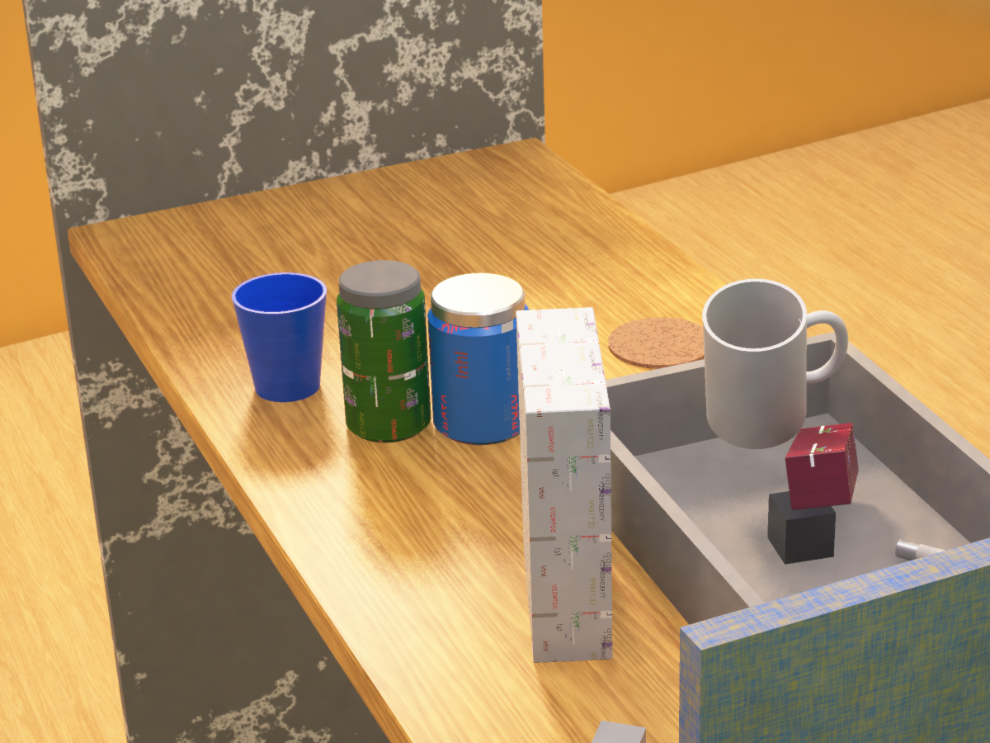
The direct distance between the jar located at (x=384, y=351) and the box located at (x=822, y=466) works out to 1.4ft.
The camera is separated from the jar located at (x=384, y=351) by 5.9ft.
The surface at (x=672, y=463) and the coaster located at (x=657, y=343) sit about 0.7ft from each other.
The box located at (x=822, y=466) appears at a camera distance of 5.1ft.
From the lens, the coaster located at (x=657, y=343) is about 6.5ft away.
